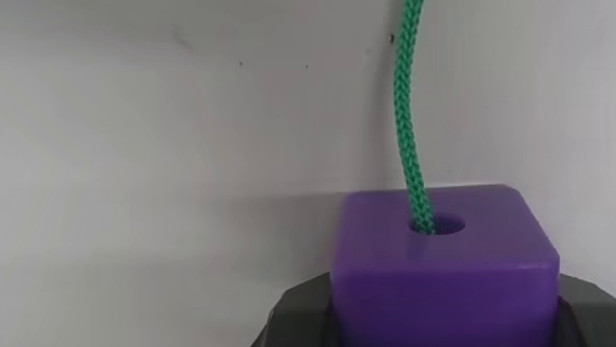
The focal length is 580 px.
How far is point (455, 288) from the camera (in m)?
0.076
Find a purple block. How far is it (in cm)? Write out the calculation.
Location: (446, 316)
Opposite edges: (338, 320), (554, 314)
Size in the image = sqrt((554 - 338)^2 + (320 - 314)^2) = 216 px
Real size: about 2.9 cm
Distance = focal length * real size / size in the image = 580 * 2.9 / 216 = 7.8 cm
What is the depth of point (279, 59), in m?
0.091
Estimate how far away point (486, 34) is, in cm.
8.9
